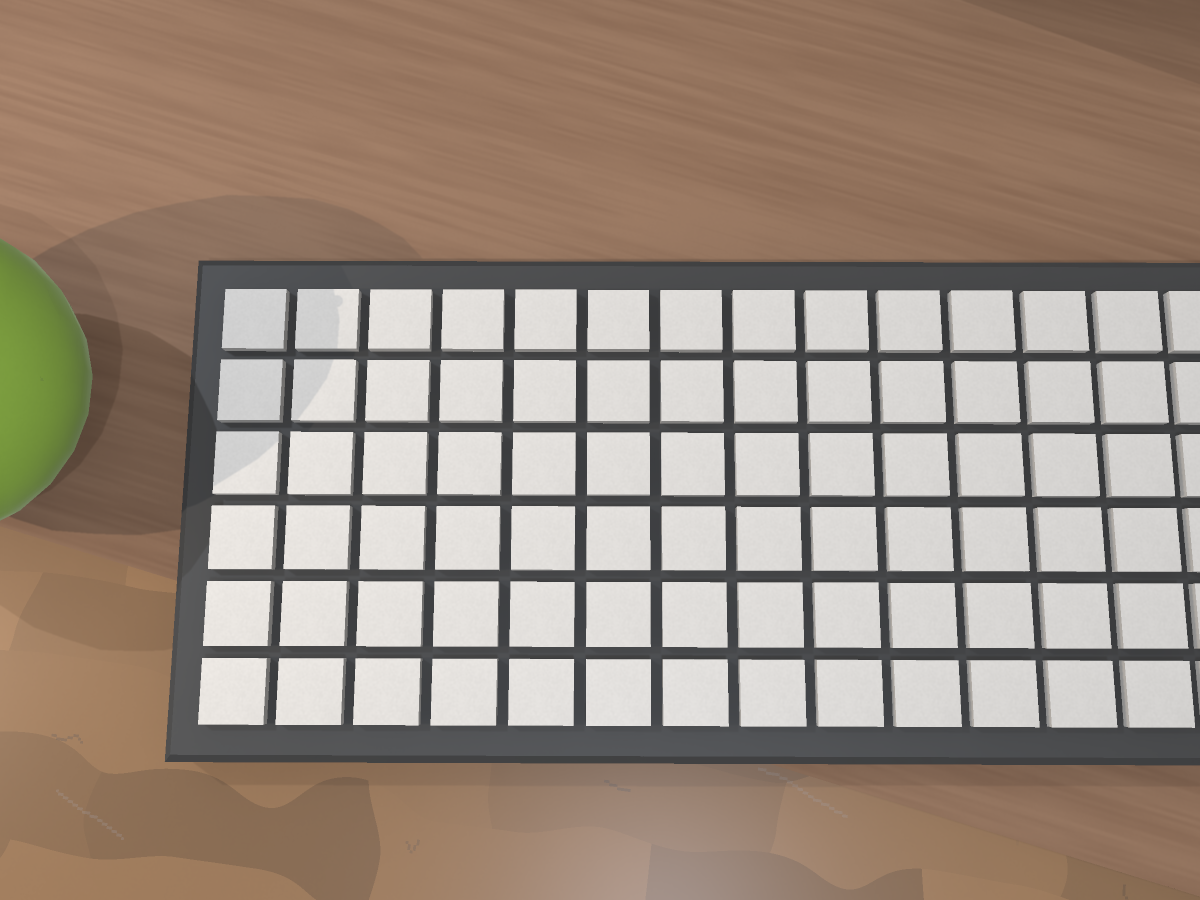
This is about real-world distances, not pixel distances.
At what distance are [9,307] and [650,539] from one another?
159 millimetres

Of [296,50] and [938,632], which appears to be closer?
[938,632]

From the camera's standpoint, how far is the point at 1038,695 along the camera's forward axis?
267 mm

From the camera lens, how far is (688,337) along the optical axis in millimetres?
279

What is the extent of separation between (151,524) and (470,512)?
0.09m

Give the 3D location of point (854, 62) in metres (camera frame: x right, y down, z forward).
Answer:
(0.073, -0.112, 0.310)

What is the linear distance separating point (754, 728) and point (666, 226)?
0.14 m

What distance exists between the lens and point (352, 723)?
266 mm

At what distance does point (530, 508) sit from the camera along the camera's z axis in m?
0.27

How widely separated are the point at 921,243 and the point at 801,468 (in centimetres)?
7.7

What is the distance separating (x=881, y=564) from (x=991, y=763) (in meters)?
0.06

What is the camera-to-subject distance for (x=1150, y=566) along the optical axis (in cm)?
26.9

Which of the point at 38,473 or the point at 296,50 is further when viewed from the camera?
the point at 296,50

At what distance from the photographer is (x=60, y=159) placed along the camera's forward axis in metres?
0.30

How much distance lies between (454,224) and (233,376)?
74mm

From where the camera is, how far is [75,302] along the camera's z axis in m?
0.30

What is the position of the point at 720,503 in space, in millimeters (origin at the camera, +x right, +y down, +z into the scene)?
(31, 14, 275)

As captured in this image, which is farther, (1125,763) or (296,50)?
(296,50)

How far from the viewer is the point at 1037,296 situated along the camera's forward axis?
28.1 centimetres

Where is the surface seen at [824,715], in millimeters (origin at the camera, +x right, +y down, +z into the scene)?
(55, 65, 263)

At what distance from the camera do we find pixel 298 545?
0.27 meters
